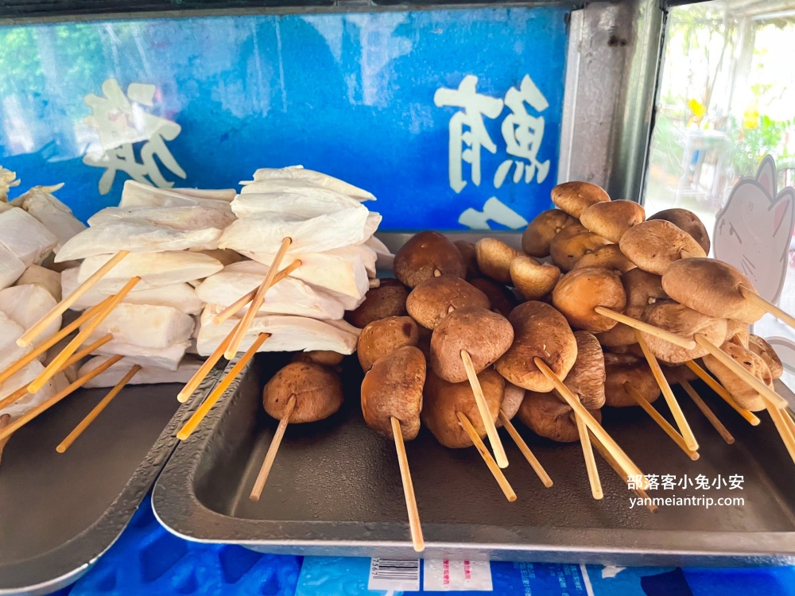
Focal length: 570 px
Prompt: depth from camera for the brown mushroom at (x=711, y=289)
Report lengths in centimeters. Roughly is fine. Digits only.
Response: 32

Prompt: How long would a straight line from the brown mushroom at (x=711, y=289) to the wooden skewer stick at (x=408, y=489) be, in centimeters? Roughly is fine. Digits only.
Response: 20

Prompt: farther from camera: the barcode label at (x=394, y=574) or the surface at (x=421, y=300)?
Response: surface at (x=421, y=300)

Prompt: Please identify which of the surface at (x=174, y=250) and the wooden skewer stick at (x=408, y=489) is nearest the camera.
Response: wooden skewer stick at (x=408, y=489)

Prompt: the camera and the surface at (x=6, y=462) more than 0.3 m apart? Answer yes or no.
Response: yes

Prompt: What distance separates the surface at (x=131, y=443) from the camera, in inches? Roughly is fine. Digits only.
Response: 17

